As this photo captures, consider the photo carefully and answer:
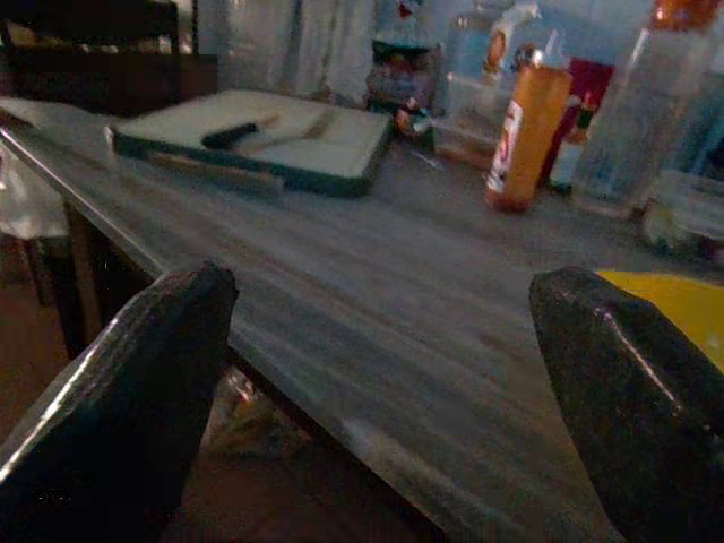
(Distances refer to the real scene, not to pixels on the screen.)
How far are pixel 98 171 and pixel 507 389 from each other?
0.412 metres

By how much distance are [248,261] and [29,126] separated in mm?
386

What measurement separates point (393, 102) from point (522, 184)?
38.7 centimetres

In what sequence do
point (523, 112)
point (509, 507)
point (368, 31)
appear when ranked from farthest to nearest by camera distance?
point (368, 31)
point (523, 112)
point (509, 507)

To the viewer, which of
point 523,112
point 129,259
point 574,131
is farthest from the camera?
point 574,131

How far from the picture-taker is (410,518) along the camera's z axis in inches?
7.78

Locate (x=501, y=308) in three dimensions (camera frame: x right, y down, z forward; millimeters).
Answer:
(99, 31, 322)

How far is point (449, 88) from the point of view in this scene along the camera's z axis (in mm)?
635

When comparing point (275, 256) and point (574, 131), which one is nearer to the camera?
point (275, 256)

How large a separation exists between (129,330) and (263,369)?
0.188 meters

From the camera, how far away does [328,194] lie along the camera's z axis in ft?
1.518

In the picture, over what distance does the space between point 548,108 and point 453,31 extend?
426mm

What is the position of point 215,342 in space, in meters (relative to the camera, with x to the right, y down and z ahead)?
(-0.028, 0.015, 0.088)

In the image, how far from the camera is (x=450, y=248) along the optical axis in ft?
1.301

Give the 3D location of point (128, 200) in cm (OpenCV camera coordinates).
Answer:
(-19.8, -5.4, 38.9)

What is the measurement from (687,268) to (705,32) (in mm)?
240

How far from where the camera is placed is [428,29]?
0.769 m

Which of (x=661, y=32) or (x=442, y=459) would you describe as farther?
(x=661, y=32)

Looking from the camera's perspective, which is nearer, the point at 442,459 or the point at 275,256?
the point at 442,459

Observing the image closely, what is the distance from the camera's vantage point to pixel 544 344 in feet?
0.306

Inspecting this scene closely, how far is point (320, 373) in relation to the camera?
0.784ft

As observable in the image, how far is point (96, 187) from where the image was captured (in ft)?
1.327

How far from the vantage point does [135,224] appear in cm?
35.3
